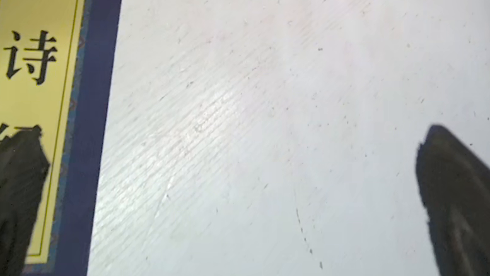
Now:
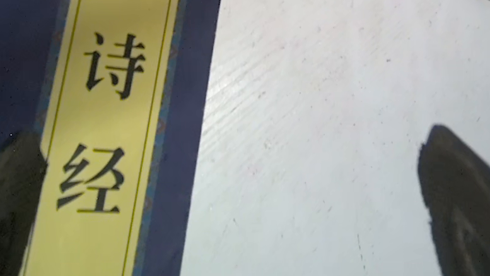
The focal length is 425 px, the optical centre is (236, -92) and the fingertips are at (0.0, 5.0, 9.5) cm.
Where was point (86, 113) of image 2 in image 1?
[6, 98]
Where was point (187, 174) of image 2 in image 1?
[97, 143]
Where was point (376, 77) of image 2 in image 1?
[308, 64]
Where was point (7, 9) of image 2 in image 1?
out of view
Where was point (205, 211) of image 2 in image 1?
[138, 189]
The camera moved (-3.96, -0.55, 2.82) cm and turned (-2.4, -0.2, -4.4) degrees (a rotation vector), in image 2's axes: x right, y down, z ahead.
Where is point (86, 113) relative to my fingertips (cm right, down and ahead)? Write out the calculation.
Match in image 1: (6, 98)
Lens distortion: small
With the camera's turn undone = (6, 98) rotated by (2.4, 0.2, 4.4) degrees = (-1, 59)
Shift in x = -1 - 86 = -87 px
Pixels from centre = -1 - 236 = -237 px
Depth = (focal length × move right - pixels from centre × move ahead) / shift = (425 × (-3.96) - (-237) × 2.82) / (-87) = (-1683 - (-668.34)) / (-87) = -1014.66 / (-87) = 11.7 cm
Right of the camera ≈ -4.1 cm
Down from the camera ≈ 5.2 cm
From the fingertips = (right, down, depth) - fingertips = (-4.1, 5.2, 11.7) - (0.0, 5.0, 9.5) = (-4.1, 0.2, 2.2) cm
Between the fingers? no
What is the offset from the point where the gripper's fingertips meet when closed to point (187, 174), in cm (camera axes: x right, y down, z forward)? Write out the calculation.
Match in image 1: (97, 143)
Lens distortion: small
With the camera's turn undone = (97, 143) rotated by (2.4, 0.2, 4.4) degrees = (85, 109)
Shift in x = 85 - 187 = -102 px
Pixels from centre = 85 - 236 = -151 px
Depth = (focal length × move right - pixels from centre × move ahead) / shift = (425 × (-3.96) - (-151) × 2.82) / (-102) = (-1683 - (-425.82)) / (-102) = -1257.18 / (-102) = 12.3 cm
Right of the camera ≈ -1.4 cm
Down from the camera ≈ 7.2 cm
From the fingertips = (right, down, depth) - fingertips = (-1.4, 7.2, 12.3) - (0.0, 5.0, 9.5) = (-1.4, 2.2, 2.8) cm
Between the fingers? no
